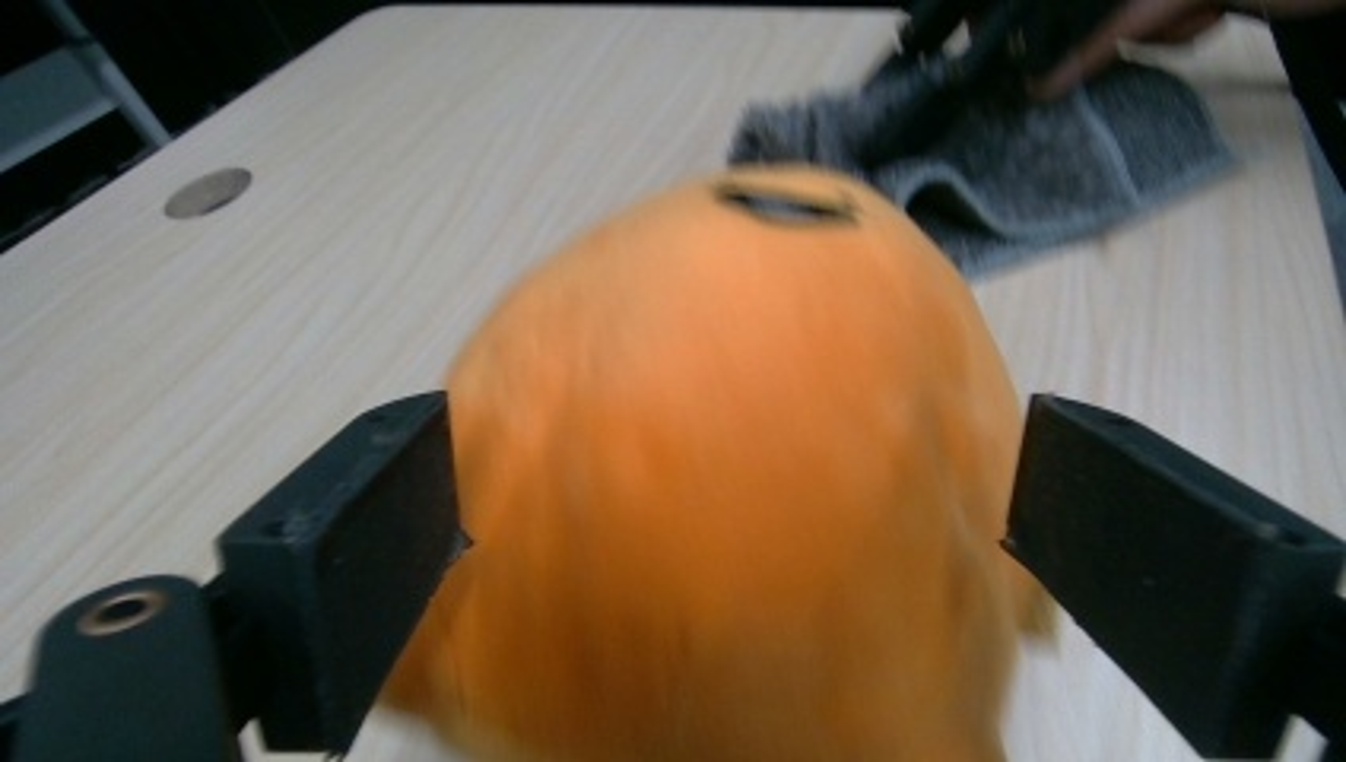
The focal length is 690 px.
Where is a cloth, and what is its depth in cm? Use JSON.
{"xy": [1039, 169], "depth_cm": 26.0}
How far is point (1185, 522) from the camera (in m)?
0.067
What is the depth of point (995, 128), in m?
0.261
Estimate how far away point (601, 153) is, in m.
0.351
